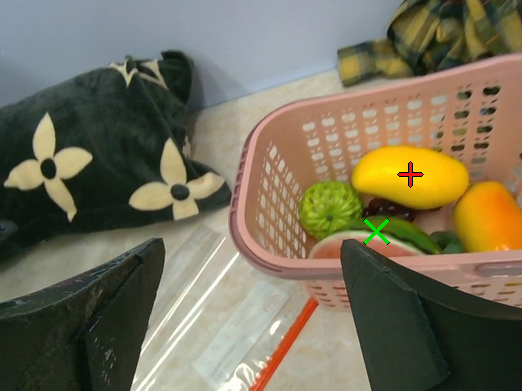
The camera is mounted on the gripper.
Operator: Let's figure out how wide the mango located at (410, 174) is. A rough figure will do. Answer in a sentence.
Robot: In reality, the mango located at (410, 174) is 7 cm wide.
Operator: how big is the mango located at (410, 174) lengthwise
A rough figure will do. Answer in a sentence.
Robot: In real life, the mango located at (410, 174) is about 11 cm long.
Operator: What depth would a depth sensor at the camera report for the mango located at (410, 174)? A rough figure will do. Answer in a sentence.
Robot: The scene depth at the mango located at (410, 174) is 34 cm.
